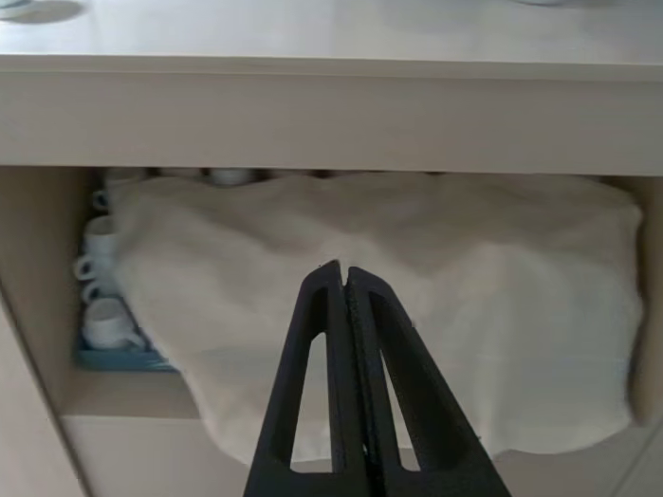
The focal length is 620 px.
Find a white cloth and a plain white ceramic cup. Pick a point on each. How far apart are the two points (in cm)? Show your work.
White cloth: pixel (503, 250), depth ≈ 76.4 cm
Plain white ceramic cup: pixel (111, 334), depth ≈ 86.7 cm
Difference in the image plane ≈ 52.7 cm
Depth difference = 86.7 − 76.4 = 10.3 cm
Distance = √(difference in the image plane² + depth difference²) = √(52.7² + 10.3²) = 53.7 cm
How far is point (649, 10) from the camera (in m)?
0.590
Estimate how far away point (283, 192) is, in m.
0.855
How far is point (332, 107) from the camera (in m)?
0.525
